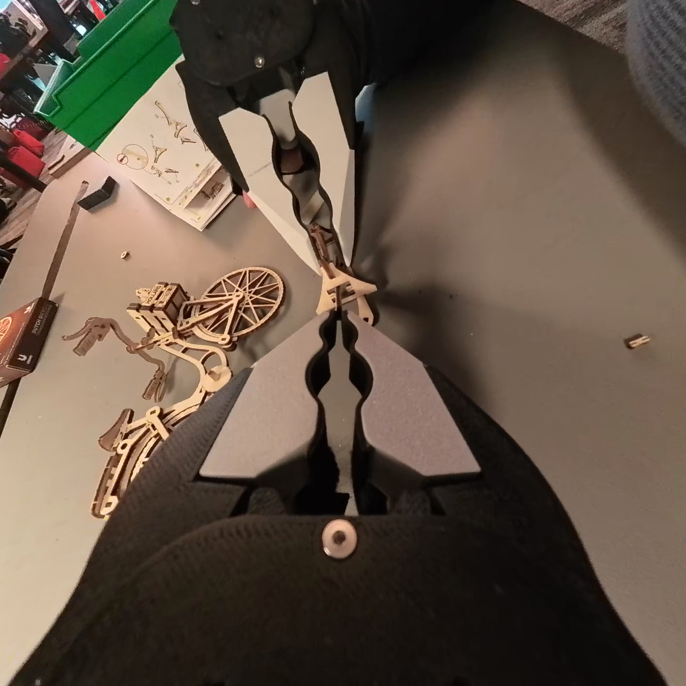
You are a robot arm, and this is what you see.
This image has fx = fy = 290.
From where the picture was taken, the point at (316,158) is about 17 cm away.
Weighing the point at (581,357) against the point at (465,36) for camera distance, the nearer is the point at (581,357).
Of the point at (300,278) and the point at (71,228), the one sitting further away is the point at (71,228).
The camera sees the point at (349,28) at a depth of 20 cm.
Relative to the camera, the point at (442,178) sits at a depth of 19 cm.
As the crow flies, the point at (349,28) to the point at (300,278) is 17 cm.
